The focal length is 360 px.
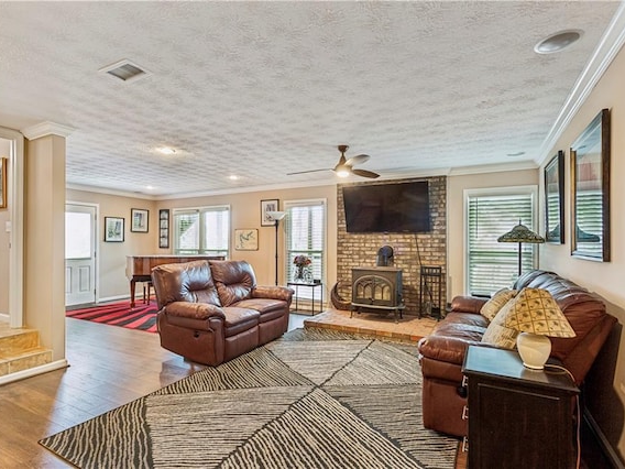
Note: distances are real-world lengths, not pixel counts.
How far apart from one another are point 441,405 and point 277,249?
4.97m

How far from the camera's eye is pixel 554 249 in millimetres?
4013

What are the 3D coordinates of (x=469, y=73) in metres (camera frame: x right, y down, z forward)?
(1.07, -1.11, 2.48)

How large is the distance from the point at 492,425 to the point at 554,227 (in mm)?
2802

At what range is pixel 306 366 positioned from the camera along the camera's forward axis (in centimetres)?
370

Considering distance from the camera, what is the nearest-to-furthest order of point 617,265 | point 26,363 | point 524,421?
point 524,421, point 617,265, point 26,363

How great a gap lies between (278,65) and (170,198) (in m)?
6.84

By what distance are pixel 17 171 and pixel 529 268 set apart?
256 inches

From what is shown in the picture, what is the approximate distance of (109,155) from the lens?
185 inches

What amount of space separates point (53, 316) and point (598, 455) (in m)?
4.61

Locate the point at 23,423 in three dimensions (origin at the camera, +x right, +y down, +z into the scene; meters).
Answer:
(-2.06, 1.35, 2.48)

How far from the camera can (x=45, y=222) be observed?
3.57 m

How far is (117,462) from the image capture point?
204 cm

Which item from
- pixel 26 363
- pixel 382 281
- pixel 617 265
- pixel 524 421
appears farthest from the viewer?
pixel 382 281

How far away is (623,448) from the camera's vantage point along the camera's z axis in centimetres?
199

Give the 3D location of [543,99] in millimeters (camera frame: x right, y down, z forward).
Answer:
(1885, -1105, 2978)

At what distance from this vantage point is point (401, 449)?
2.23 m

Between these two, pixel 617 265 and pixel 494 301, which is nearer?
pixel 617 265

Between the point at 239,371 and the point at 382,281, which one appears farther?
the point at 382,281

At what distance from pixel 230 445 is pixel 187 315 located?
1.68 m

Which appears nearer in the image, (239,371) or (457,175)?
(239,371)

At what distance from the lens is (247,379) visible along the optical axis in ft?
10.9

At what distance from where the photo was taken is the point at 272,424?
2500 mm
